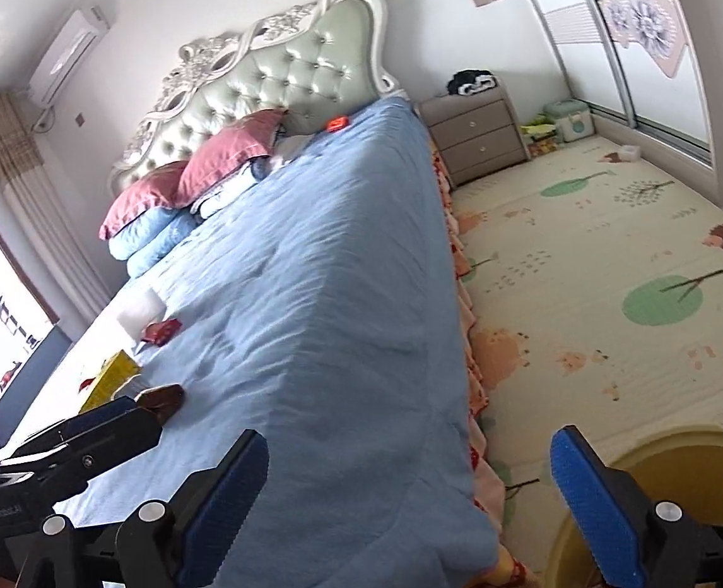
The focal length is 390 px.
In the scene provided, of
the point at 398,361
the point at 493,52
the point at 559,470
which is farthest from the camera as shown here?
the point at 493,52

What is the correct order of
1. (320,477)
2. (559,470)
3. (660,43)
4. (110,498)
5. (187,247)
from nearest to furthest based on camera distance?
(559,470)
(320,477)
(110,498)
(660,43)
(187,247)

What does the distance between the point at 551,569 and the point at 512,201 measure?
1.383 meters

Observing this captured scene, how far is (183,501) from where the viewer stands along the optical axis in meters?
0.073

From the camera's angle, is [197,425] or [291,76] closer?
[197,425]

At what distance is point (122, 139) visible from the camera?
7.121 feet

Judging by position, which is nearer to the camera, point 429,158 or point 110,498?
point 110,498

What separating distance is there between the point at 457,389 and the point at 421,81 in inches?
74.53

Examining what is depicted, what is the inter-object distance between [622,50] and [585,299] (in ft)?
3.493

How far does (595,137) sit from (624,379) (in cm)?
149.3

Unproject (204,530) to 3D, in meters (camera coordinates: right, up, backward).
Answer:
(-0.036, -0.049, -0.067)

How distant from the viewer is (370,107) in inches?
70.30

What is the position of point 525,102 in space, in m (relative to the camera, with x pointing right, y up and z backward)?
(0.868, 1.087, -1.831)

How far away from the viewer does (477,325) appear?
3.163 feet

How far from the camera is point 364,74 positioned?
1774 millimetres

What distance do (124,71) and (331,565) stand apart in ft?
9.475

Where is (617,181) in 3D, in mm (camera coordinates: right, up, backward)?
(916, 437, -1154)

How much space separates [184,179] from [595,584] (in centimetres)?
211.9

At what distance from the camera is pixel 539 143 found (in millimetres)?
1685

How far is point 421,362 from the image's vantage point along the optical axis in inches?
17.18

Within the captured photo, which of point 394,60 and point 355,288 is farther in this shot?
point 394,60

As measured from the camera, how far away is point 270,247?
57.1 centimetres

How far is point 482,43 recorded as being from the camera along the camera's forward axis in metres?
1.694
